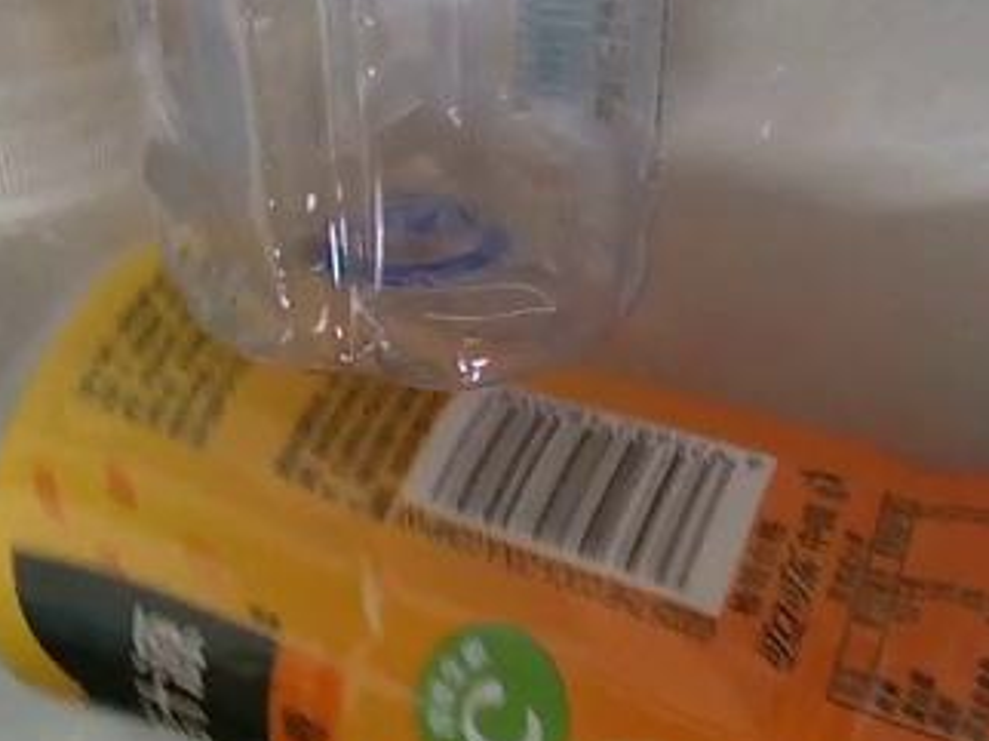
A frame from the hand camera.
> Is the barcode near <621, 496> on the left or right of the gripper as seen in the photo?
right
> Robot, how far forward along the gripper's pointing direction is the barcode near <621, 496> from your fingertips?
20 millimetres
